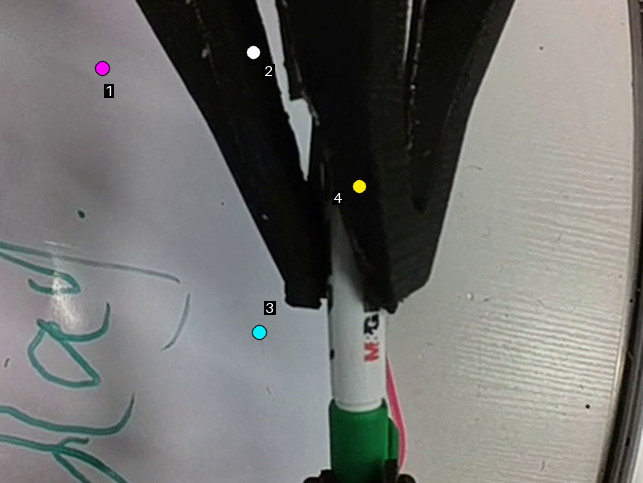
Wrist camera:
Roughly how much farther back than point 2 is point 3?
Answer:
13.1 centimetres
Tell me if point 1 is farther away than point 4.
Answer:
Yes
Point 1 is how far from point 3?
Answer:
12.4 centimetres
